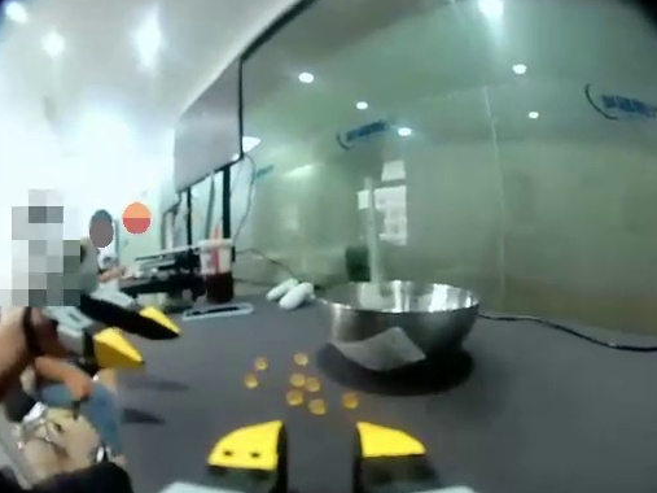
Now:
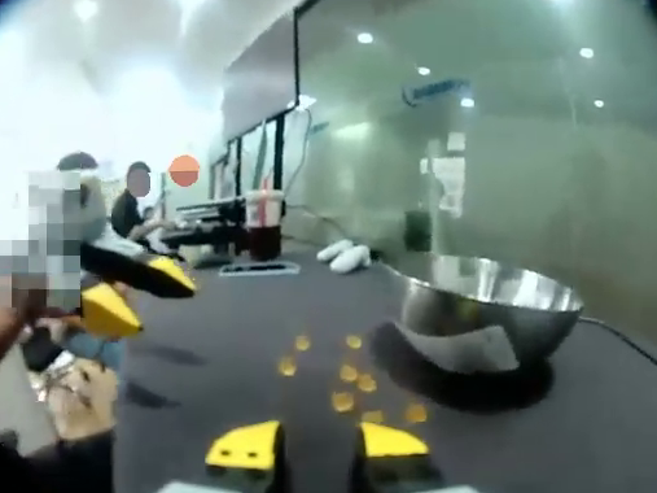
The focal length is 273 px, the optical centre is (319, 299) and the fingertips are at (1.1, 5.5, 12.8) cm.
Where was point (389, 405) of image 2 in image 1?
[330, 398]
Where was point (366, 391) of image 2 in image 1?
[312, 390]
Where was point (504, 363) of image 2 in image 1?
[410, 356]
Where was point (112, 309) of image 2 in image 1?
[116, 347]
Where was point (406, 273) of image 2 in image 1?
[332, 300]
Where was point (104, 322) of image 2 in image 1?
[111, 357]
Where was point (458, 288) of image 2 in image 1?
[378, 306]
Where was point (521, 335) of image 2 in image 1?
[428, 333]
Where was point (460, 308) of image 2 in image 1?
[377, 320]
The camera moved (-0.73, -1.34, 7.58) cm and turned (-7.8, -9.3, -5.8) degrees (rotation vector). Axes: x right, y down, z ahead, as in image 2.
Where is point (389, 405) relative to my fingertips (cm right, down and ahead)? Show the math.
Match in image 1: (330, 398)
Lens distortion: small
Corrected for the turn = (330, 398) rotated by (7.8, 9.3, 5.8) degrees = (366, 362)
Disparity in y = 362 − 405 = -43 px
Pixels from centre = 362 − 299 = 63 px
Depth = (focal length × move down − pixels from centre × move ahead) / disparity = (273 × (-1.34) − 63 × 7.58) / (-43) = (-365.82 − 477.54) / (-43) = -843.36 / (-43) = 19.6 cm
Right of the camera ≈ 5.4 cm
Down from the camera ≈ 8.2 cm
From the fingertips = (right, down, depth) − fingertips = (5.4, 8.2, 19.6) − (1.1, 5.5, 12.8) = (4.3, 2.7, 6.8) cm
If I closed now, would that point be between the fingertips? no
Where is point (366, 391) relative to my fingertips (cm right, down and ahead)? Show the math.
Match in image 1: (312, 390)
Lens distortion: small
Corrected for the turn = (312, 390) rotated by (7.8, 9.3, 5.8) degrees = (349, 352)
Disparity in y = 352 − 391 = -39 px
Pixels from centre = 352 − 299 = 53 px
Depth = (focal length × move down − pixels from centre × move ahead) / disparity = (273 × (-1.34) − 53 × 7.58) / (-39) = (-365.82 − 401.74) / (-39) = -767.56 / (-39) = 19.7 cm
Right of the camera ≈ 3.5 cm
Down from the camera ≈ 6.9 cm
From the fingertips = (right, down, depth) − fingertips = (3.5, 6.9, 19.7) − (1.1, 5.5, 12.8) = (2.4, 1.4, 6.9) cm
If I closed now, would that point be between the fingertips? no
